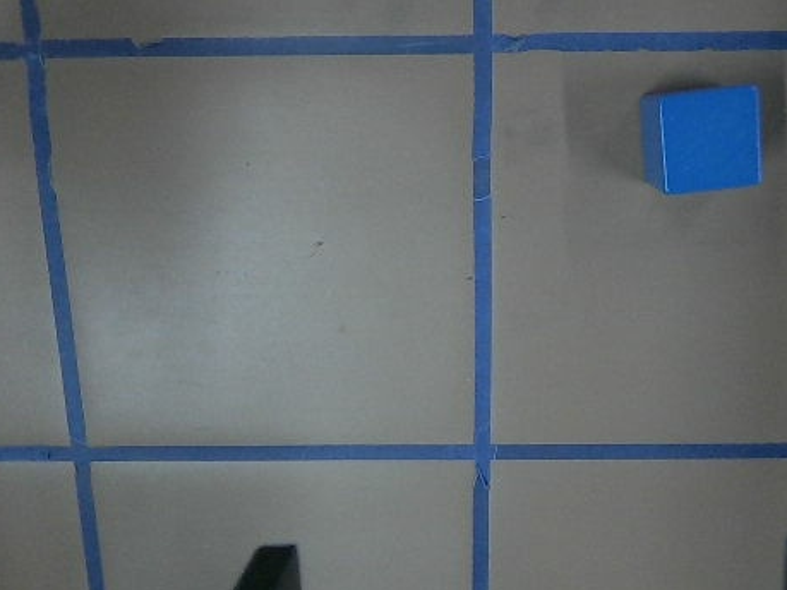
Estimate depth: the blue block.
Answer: 38.9 cm.
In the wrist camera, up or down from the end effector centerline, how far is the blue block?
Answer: Up: 10.1 cm.
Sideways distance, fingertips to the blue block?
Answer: Right: 9.5 cm.
